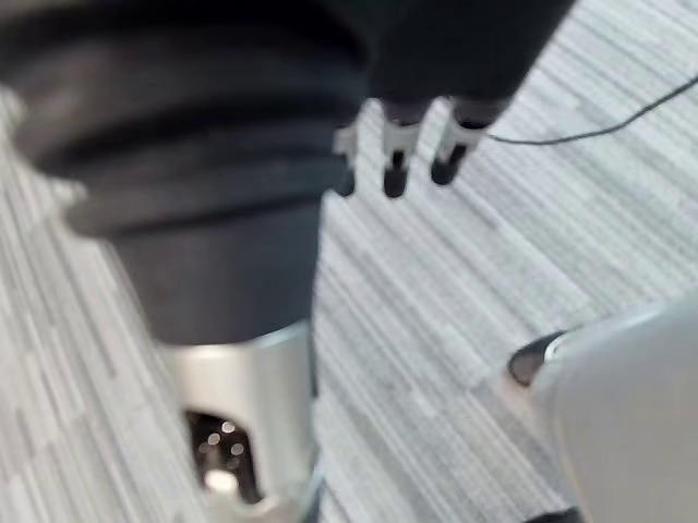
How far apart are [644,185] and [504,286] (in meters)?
0.272

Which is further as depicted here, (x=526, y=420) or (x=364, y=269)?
(x=364, y=269)

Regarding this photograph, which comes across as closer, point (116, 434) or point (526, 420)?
point (526, 420)

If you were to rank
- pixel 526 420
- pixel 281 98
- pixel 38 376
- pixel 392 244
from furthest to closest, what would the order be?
pixel 38 376
pixel 392 244
pixel 526 420
pixel 281 98

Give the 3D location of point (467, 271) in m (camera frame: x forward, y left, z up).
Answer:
(0.580, -0.228, 0.001)

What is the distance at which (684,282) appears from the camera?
1.583ft

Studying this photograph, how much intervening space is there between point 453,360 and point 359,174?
0.406 metres

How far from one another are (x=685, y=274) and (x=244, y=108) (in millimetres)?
696

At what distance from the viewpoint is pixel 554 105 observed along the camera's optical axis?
1.945 ft

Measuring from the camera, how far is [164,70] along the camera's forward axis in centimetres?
3.9

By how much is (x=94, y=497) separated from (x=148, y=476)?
17.0cm

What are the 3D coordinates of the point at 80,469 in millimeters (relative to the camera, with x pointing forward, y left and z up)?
(758, 607, -464)

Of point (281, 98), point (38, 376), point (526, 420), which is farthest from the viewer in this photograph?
point (38, 376)

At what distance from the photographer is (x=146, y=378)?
0.744 m

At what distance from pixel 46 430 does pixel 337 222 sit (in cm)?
90.6

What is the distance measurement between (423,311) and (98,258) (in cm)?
84.5

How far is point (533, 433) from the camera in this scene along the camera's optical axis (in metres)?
0.500

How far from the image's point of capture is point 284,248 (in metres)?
0.054

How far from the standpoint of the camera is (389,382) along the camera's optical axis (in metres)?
0.578

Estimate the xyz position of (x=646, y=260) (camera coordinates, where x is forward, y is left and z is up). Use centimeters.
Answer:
(50.4, -48.0, 1.8)

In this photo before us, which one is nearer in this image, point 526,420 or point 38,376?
point 526,420

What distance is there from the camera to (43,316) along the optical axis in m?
0.899

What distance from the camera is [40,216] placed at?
98.9cm
